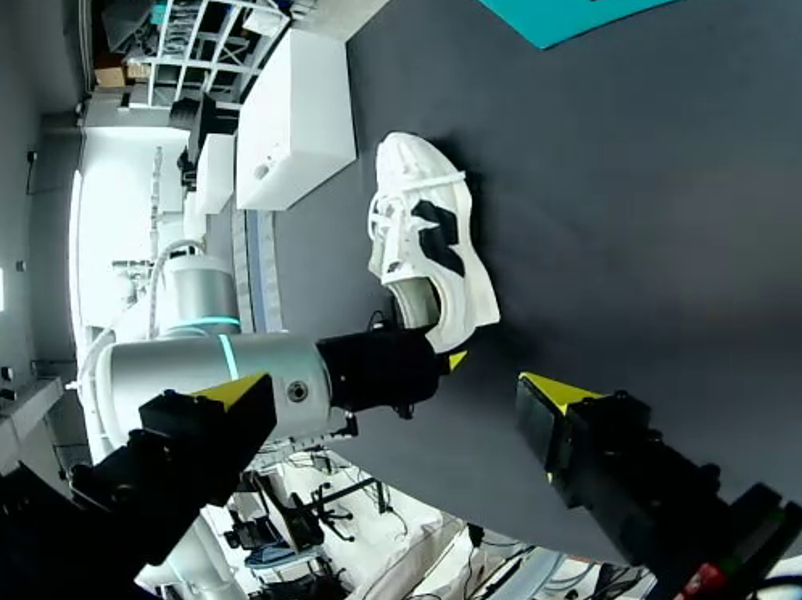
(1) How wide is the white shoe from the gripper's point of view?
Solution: Around 12.4 cm, I'd say.
